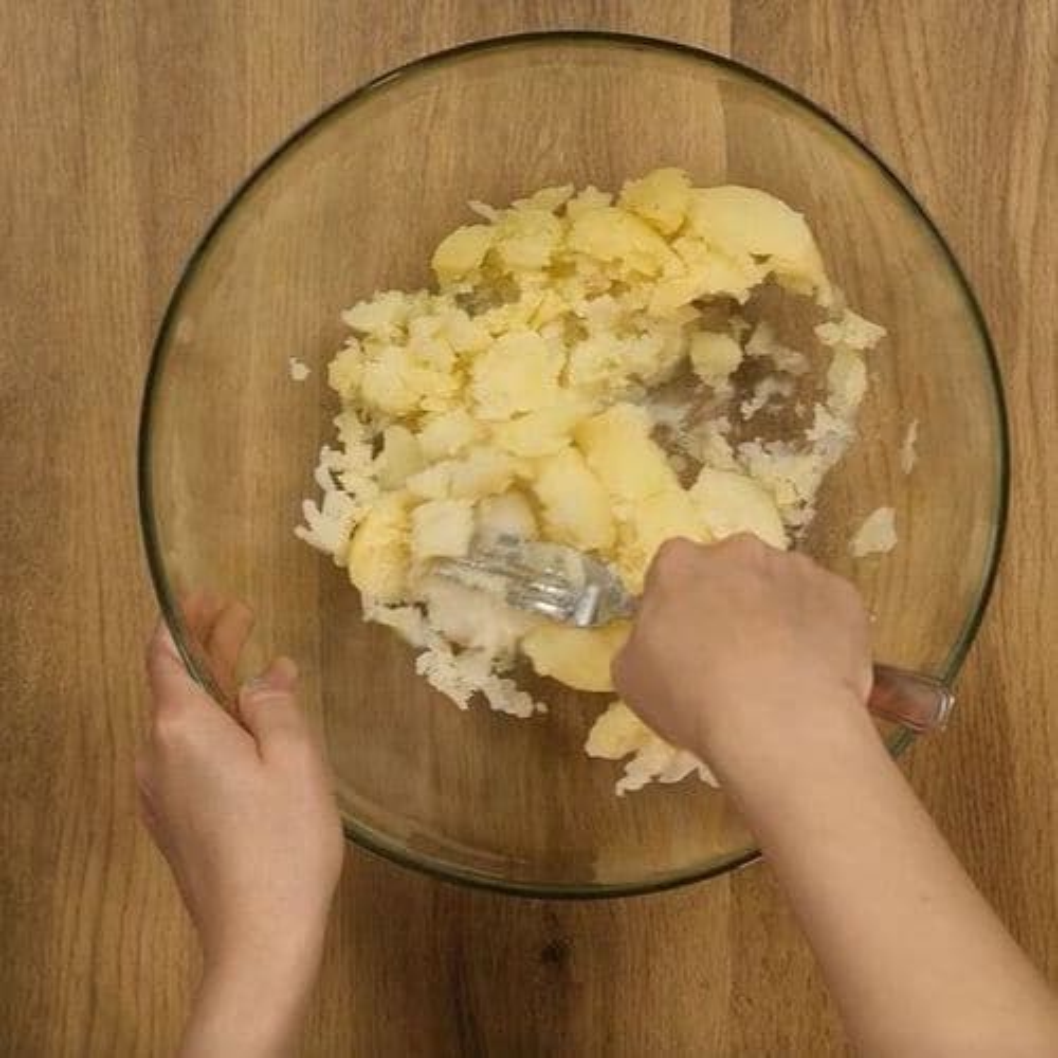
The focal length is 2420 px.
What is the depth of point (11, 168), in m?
0.846
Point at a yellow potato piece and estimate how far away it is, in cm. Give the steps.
Pixel: (758, 233)
Endpoints: (695, 193), (828, 284)
Span in pixels = sqrt((828 - 695)**2 + (284 - 193)**2) = 161 px
True span ~ 5.3 cm
Depth = focal length * true span / span in pixels = 2420 * 5.3 / 161 = 79.7 cm
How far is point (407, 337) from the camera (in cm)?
80.6
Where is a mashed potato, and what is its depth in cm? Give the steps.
Pixel: (576, 420)
Endpoints: (365, 618), (788, 208)
Span in pixels = sqrt((788 - 365)**2 + (618 - 208)**2) = 589 px
True span ~ 19.5 cm
Depth = focal length * true span / span in pixels = 2420 * 19.5 / 589 = 80.1 cm
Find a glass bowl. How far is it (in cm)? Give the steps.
Pixel: (381, 242)
Endpoints: (204, 680), (864, 147)
Span in pixels = sqrt((864 - 204)**2 + (680 - 147)**2) = 848 px
True span ~ 28.5 cm
Depth = focal length * true span / span in pixels = 2420 * 28.5 / 848 = 81.3 cm
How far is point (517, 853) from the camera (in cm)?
81.9
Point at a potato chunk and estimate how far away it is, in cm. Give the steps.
Pixel: (576, 652)
Endpoints: (523, 650), (614, 652)
Span in pixels = sqrt((614 - 523)**2 + (652 - 650)**2) = 91 px
True span ~ 3.0 cm
Depth = focal length * true span / span in pixels = 2420 * 3.0 / 91 = 79.8 cm
